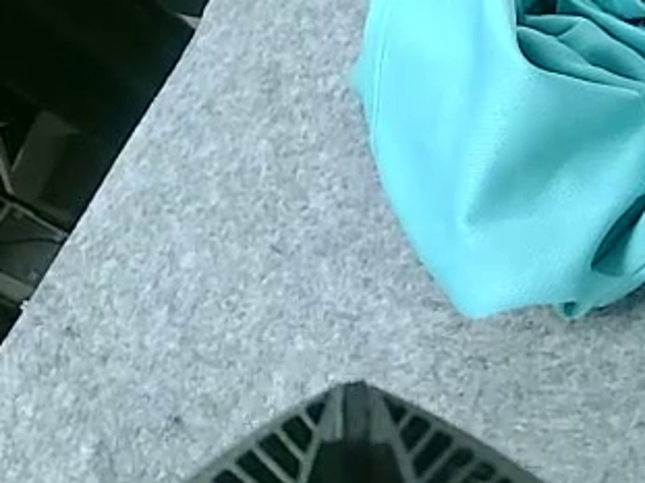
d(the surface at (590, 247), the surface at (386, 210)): 5.2 in.
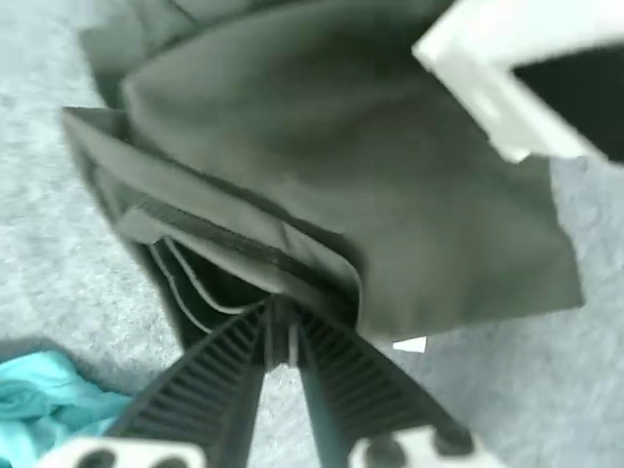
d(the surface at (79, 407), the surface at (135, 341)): 1.5 in.
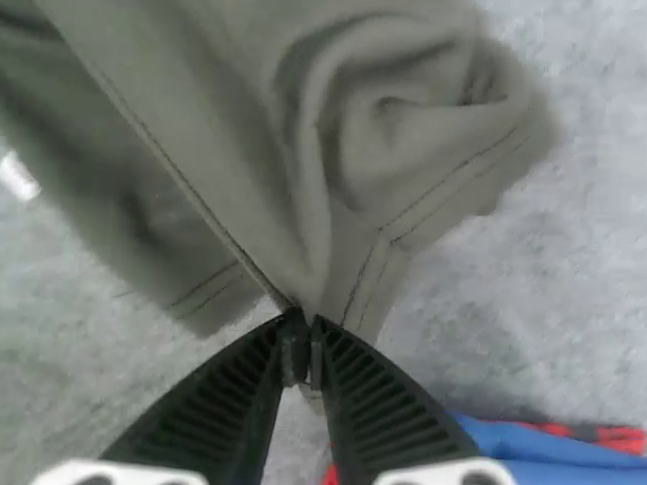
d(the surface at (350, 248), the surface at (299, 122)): 2.0 in.
